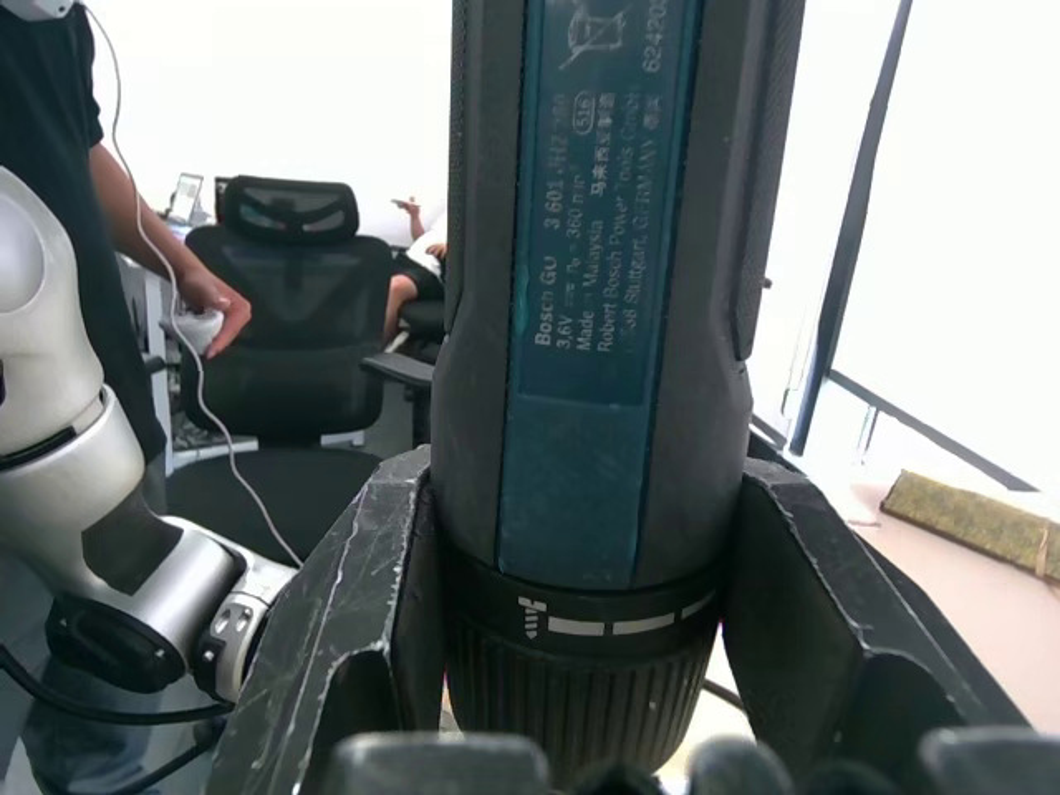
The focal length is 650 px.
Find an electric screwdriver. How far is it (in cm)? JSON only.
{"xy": [620, 125], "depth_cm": 5.9}
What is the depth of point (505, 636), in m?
0.075
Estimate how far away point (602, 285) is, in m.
0.062
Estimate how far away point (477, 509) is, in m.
0.072
